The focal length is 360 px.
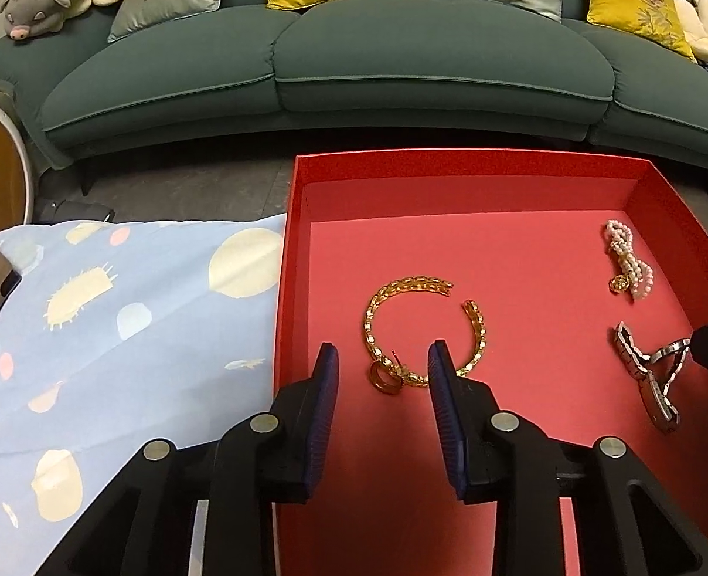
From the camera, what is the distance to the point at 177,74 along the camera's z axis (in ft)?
1.900

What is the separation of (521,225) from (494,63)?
0.513m

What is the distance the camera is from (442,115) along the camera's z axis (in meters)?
0.648

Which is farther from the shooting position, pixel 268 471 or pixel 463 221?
pixel 463 221

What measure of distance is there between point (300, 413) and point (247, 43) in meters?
0.733

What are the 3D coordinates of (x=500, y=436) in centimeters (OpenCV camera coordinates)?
(3.2, 3.4, 7.3)

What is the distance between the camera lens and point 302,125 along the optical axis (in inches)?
27.94

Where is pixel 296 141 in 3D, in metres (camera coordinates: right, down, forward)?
(-0.169, -0.415, 0.973)

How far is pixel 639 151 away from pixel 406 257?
861 mm

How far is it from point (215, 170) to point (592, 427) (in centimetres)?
100.5

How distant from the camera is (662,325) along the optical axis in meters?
0.160

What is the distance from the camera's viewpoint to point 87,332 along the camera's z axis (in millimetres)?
176

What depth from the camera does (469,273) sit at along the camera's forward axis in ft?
0.629

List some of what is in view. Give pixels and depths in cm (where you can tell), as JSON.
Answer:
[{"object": "gold chain bracelet", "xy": [422, 334]}, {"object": "pale blue tablecloth", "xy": [106, 317], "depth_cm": 18.2}, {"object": "red tray", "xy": [669, 223], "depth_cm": 16.9}, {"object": "silver watch", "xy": [648, 375], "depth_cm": 13.7}, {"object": "small gold ring", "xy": [385, 378]}]

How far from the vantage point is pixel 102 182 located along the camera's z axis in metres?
0.956

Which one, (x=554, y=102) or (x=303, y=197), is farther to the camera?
(x=554, y=102)

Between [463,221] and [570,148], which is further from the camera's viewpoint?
[570,148]

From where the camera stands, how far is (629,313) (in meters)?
0.168
